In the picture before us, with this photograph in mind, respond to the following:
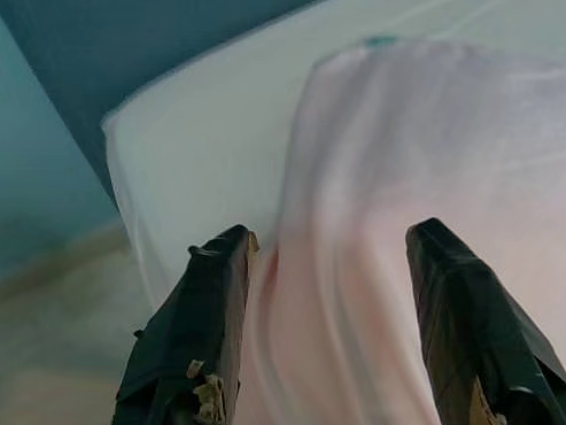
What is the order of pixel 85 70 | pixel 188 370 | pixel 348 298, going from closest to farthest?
1. pixel 188 370
2. pixel 348 298
3. pixel 85 70

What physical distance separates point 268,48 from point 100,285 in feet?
1.825

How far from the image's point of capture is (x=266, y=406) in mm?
186

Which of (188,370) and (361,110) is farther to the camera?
(361,110)

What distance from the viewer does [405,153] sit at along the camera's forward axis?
228mm

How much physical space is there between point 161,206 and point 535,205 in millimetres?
305

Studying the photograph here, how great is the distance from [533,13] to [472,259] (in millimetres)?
560

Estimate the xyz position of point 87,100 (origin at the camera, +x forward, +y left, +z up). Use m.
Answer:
(0.514, 0.217, 0.125)

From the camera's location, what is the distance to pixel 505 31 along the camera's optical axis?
1.667 feet

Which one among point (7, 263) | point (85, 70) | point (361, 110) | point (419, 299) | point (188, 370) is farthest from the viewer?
point (7, 263)

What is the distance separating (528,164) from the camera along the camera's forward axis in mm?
198

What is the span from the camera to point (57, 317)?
2.744 ft

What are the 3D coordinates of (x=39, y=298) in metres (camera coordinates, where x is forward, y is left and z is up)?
(0.855, 0.441, -0.154)

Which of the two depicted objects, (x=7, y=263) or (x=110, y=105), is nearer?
(x=110, y=105)

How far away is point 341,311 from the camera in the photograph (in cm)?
18.9

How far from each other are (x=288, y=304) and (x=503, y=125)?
0.130m

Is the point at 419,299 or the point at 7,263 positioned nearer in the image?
the point at 419,299

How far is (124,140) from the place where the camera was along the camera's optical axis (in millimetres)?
477

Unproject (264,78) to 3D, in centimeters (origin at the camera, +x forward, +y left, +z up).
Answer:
(49.7, 2.0, 14.5)

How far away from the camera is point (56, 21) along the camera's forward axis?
1.440 feet

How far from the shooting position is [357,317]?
18.5 cm

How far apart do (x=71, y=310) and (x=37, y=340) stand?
0.072 meters

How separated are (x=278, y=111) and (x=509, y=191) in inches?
11.79
